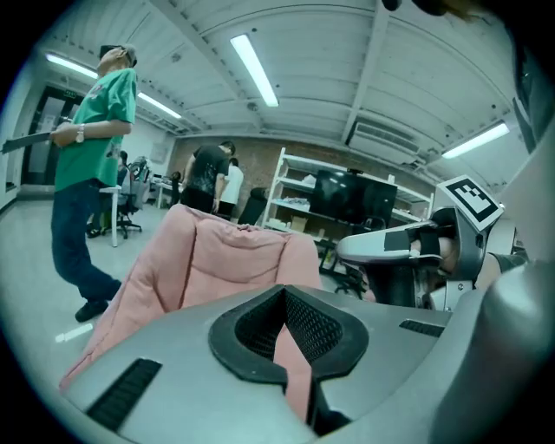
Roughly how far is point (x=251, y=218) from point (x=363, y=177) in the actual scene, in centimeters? Roughly 176.4 cm.
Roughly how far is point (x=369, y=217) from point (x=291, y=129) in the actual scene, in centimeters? Roughly 266.4 cm.
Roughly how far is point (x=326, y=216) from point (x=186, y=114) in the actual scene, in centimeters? Roughly 426.5 cm.
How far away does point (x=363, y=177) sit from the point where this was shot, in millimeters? Roughly 1757 mm.
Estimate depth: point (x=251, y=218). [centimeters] Roughly 166.0 cm.
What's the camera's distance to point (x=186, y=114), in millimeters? Roughly 2470 mm.
